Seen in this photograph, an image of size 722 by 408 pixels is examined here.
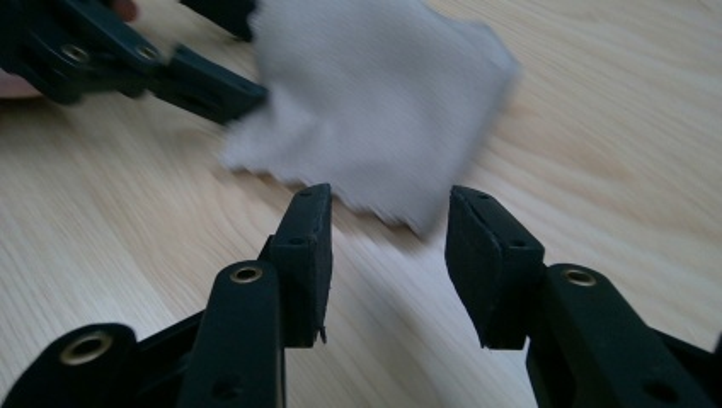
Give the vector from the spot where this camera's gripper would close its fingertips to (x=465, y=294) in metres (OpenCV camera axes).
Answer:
(0.016, 0.015, -0.024)

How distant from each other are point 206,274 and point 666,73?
0.815 feet

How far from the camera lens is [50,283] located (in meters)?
0.133

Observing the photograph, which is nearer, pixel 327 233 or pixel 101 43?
pixel 327 233

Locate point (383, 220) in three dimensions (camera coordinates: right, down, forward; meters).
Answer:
(0.009, 0.006, 0.146)

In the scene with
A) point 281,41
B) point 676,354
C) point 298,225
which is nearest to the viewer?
point 676,354

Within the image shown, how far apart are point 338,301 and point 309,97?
82mm

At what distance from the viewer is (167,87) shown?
0.464ft

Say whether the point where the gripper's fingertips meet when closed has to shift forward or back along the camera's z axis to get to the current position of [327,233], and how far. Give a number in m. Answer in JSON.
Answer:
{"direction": "back", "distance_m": 0.022}

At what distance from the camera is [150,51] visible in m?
0.128

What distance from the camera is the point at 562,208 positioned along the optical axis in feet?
0.500

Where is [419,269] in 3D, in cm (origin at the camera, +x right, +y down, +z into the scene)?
(2.2, 2.4, 13.8)

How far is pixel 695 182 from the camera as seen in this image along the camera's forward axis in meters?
0.161

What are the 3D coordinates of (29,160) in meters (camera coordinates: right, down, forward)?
(-0.144, -0.019, 0.160)

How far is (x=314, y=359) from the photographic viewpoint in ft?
0.398

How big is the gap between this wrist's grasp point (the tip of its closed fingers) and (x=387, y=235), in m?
0.033

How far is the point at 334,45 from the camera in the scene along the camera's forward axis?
0.146m

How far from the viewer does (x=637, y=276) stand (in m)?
0.138

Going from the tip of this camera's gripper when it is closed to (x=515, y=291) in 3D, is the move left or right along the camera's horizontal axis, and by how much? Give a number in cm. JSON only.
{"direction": "right", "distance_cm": 2.2}

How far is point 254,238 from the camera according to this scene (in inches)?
5.61

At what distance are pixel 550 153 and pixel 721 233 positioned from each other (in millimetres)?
71

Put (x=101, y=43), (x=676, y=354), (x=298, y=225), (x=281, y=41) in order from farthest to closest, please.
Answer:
(x=281, y=41) → (x=101, y=43) → (x=298, y=225) → (x=676, y=354)

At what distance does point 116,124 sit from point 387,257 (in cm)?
13.9

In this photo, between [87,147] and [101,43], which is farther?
[87,147]

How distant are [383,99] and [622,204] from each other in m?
0.109

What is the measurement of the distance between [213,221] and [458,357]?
10.3 centimetres

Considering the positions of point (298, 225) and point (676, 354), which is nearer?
point (676, 354)
